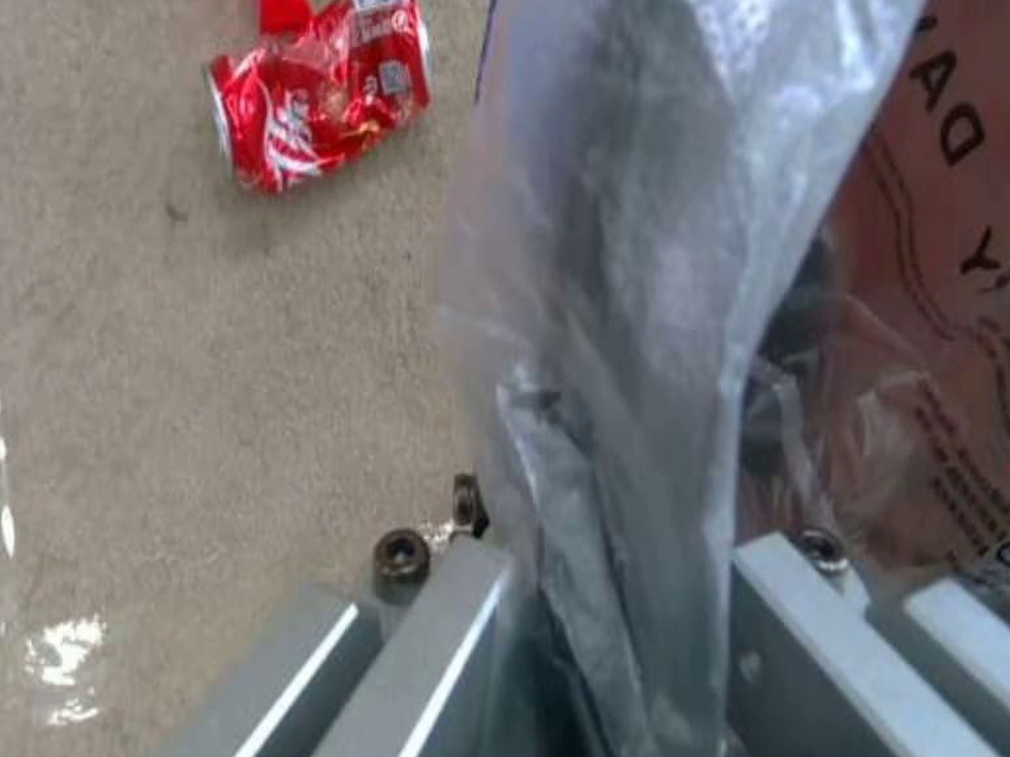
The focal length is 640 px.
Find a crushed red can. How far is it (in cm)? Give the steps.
Position in the image: (303, 103)
Endpoints: (219, 142), (426, 36)
Size in the image = √((426 − 219)² + (142 − 36)²) = 233 px
Physical size ≈ 13.1 cm
Depth = focal length × physical size / size in the image = 640 × 13.1 / 233 = 36.0 cm
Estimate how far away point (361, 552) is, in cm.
40.1
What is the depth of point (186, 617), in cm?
36.4
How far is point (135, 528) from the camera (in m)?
0.357
